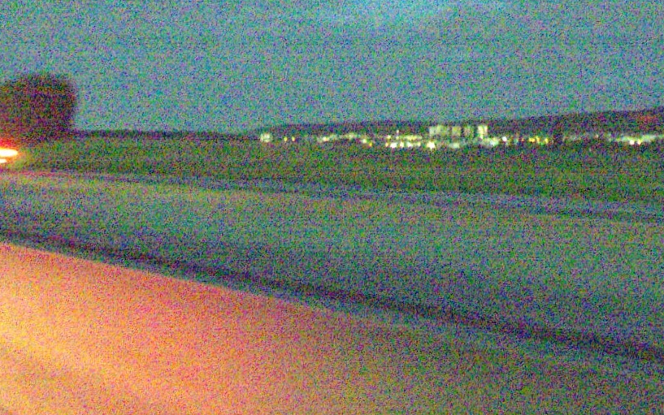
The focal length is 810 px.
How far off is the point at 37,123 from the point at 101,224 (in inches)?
1980

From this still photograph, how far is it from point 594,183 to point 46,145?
1661 inches

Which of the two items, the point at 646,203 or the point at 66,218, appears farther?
the point at 646,203

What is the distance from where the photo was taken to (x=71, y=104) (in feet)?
192

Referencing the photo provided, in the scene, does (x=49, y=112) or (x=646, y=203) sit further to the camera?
(x=49, y=112)

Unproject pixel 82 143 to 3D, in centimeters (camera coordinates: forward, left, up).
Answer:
(5751, 1720, 442)

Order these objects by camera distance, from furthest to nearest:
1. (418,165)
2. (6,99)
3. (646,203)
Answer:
(6,99), (418,165), (646,203)

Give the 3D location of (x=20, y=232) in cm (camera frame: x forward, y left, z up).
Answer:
(1155, 423, -30)

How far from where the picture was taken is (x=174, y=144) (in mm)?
52352

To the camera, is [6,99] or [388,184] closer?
[388,184]

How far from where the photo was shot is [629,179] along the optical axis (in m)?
25.3

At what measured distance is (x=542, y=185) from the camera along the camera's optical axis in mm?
24868

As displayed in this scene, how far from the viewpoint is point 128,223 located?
9.98m

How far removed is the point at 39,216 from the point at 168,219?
3.11 metres

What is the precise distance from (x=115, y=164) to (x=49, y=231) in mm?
32791

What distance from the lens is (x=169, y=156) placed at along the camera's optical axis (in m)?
45.9

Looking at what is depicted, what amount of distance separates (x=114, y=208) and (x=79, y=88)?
2075 inches

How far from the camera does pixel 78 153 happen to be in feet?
165

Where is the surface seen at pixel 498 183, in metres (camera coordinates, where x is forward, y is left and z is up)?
(26.59, -5.52, 0.79)

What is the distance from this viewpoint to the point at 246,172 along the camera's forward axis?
34.9 meters

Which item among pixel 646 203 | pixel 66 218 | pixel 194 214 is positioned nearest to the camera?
pixel 194 214

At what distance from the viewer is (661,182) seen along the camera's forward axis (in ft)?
80.9

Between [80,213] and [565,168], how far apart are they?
23374 millimetres
